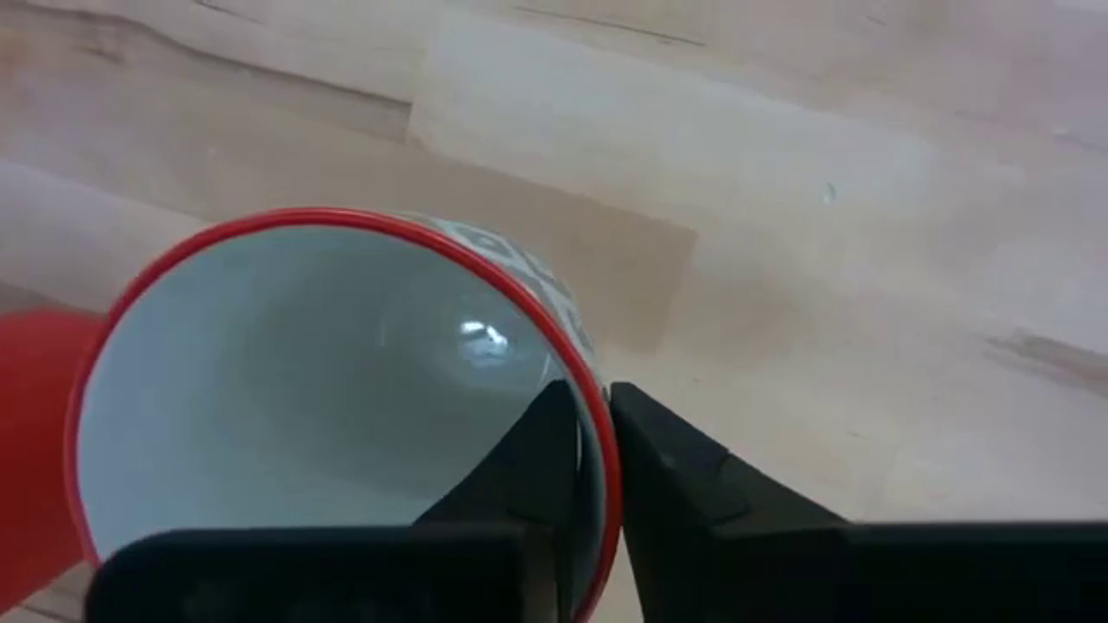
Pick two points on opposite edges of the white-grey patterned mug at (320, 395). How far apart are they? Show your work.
Physical size ≈ 8.7 cm
Opposite edges: (86, 368), (612, 430)
Size in the image = √((612 − 86)² + (430 − 368)²) = 530 px
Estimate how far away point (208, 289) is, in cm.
10.1
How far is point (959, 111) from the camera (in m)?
0.161
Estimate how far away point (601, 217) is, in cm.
17.8
